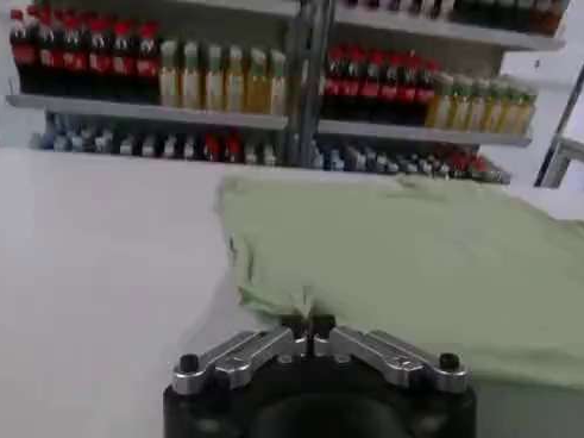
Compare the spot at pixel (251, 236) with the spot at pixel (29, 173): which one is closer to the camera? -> spot at pixel (251, 236)
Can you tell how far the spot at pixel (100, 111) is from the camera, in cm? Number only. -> 125
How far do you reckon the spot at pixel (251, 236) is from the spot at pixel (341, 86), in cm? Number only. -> 105
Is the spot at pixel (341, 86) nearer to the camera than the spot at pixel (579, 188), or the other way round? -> spot at pixel (341, 86)
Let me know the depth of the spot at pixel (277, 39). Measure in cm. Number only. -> 152
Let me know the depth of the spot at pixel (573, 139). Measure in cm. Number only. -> 138
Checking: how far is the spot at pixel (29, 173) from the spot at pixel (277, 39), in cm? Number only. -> 120
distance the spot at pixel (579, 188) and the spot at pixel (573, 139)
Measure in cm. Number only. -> 150
